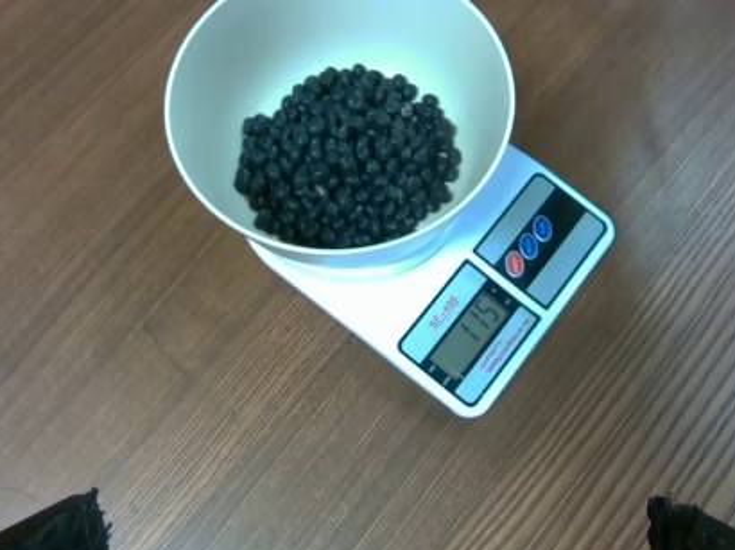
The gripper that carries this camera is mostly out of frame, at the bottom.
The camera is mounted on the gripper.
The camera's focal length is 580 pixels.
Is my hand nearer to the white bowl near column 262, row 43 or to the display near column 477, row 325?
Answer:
That's the display.
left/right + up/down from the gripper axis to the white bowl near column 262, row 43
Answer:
You'd move 7.1 cm to the left and 7.1 cm up.
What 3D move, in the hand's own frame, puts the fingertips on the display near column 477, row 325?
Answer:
The TCP reaches the display near column 477, row 325 after a tool-frame translation of 5.1 cm to the right, 7.6 cm down and 23.0 cm forward.
